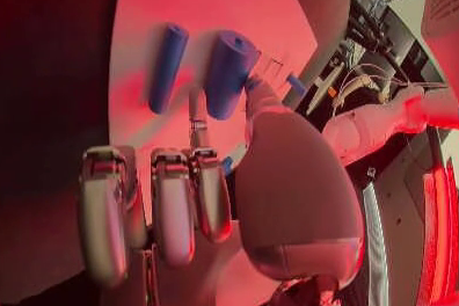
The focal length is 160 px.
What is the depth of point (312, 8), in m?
0.195
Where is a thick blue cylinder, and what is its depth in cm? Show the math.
Location: (174, 41)
Edge pixels: (153, 110), (179, 26)
Size in the image = √((179 − 153)² + (110 − 26)²) = 88 px
Actual size ≈ 4.9 cm
Distance from the camera = focal length × actual size / size in the image = 160 × 4.9 / 88 = 8.9 cm
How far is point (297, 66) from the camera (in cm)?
31.0
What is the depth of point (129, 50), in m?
0.078
